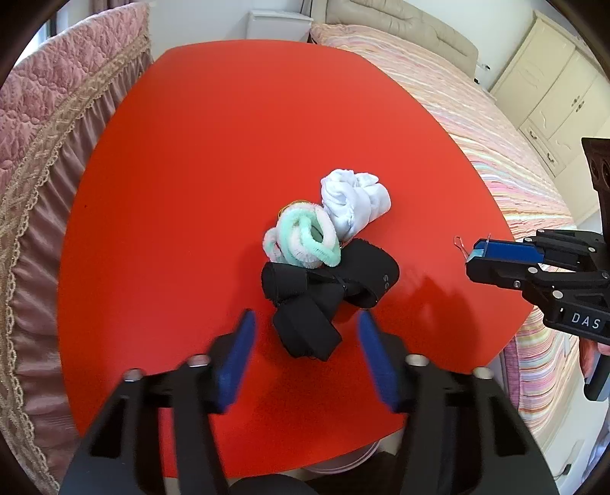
From the lens, the glossy red table located at 191,190 is about 0.163 meters away.
From the lens, the spot at pixel 199,256 is about 0.143 meters away.
From the lens, the spot at pixel 385,152 is about 0.238 meters away.
From the lens, the spot at pixel 272,106 is about 0.233 meters away.
